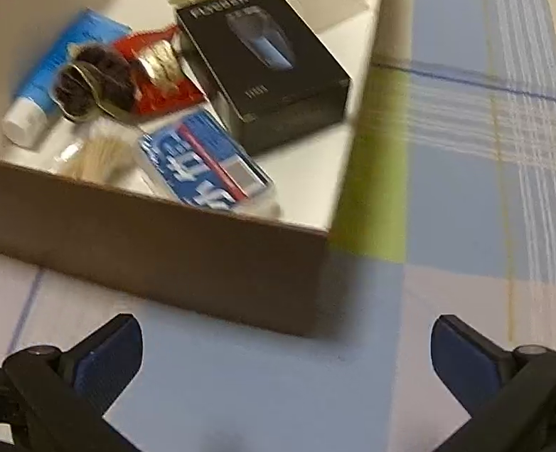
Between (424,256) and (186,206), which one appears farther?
(424,256)

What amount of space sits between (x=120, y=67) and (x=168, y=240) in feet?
0.57

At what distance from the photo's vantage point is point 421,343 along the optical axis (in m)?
0.29

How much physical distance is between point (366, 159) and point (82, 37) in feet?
0.77

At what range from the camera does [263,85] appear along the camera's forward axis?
315mm

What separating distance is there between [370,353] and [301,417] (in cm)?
5.3

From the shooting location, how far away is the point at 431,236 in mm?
325

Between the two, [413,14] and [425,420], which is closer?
[425,420]

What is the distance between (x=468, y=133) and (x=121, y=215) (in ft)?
0.87

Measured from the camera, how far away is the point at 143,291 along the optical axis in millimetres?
284

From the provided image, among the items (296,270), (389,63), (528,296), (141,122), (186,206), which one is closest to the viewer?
(186,206)

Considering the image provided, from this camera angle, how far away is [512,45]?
416 mm

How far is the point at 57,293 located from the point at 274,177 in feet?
0.49

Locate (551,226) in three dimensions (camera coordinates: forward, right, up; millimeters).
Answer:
(331, 187, -2)

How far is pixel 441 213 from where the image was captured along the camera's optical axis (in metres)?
0.33

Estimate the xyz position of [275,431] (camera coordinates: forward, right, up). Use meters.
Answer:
(0.265, -0.002, -0.108)

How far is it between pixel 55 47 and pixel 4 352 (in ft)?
0.73

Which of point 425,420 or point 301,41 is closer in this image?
point 425,420

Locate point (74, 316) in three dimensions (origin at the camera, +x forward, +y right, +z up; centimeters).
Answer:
(28.7, -11.7, -5.3)

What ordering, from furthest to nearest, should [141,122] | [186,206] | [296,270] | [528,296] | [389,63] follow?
[389,63]
[141,122]
[528,296]
[296,270]
[186,206]

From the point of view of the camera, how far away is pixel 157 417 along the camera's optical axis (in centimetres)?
26.6

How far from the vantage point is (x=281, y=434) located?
10.42 inches

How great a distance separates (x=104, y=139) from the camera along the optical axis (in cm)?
31.5
